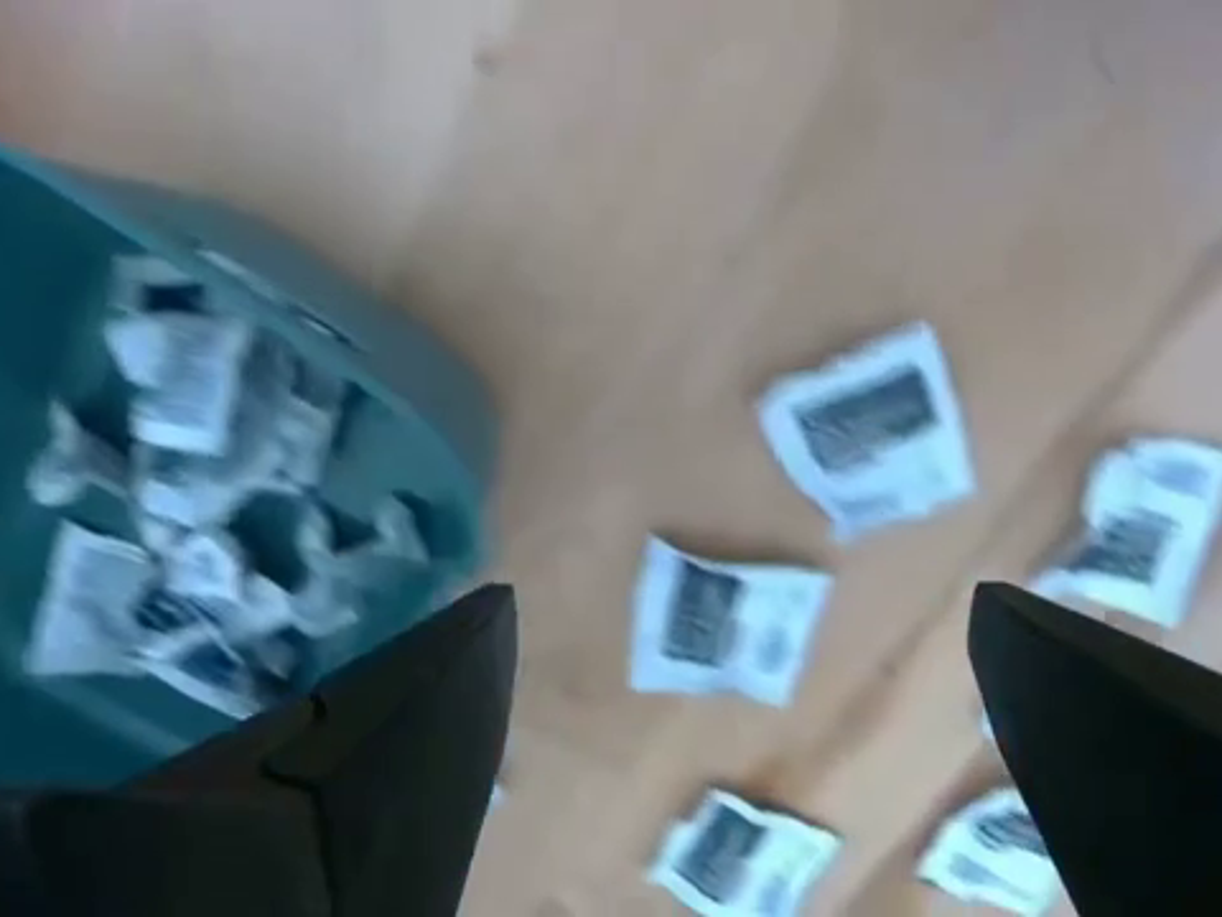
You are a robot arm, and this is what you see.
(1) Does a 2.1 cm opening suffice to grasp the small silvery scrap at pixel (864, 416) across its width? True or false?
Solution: false
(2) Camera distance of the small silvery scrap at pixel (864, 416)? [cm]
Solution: 22.9
